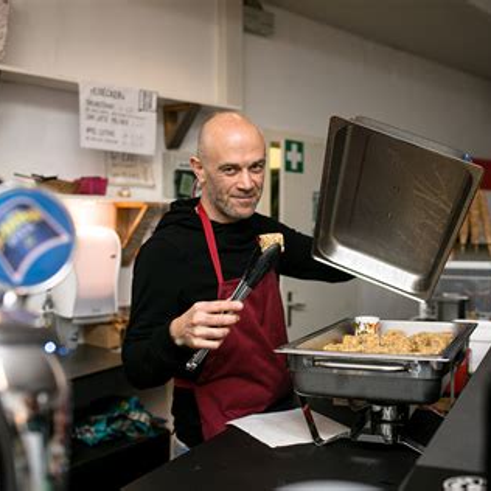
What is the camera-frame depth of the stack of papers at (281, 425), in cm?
158.1
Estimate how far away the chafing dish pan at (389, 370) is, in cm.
129.2
